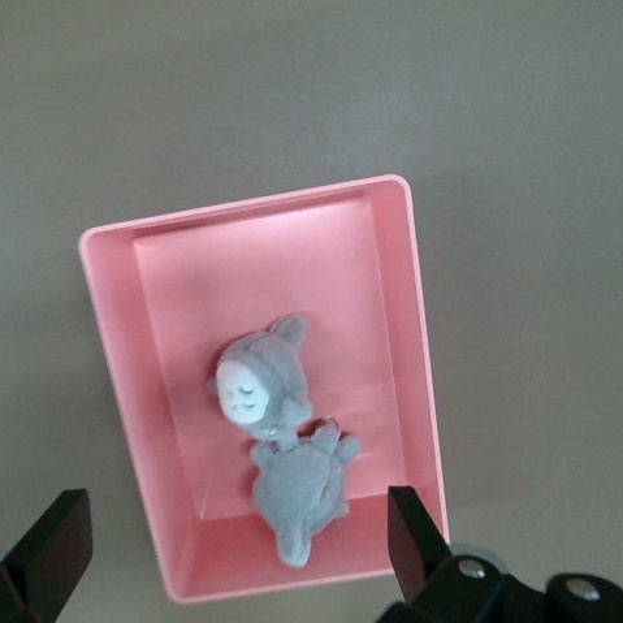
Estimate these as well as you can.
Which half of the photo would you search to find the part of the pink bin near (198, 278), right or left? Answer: Left
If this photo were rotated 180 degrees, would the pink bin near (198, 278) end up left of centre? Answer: No
